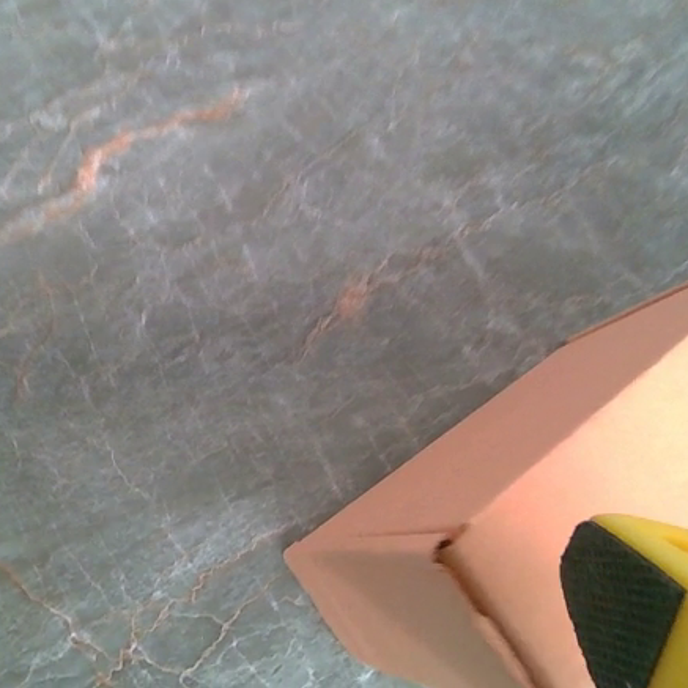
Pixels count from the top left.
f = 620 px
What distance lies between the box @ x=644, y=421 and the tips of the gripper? 8.9 centimetres.
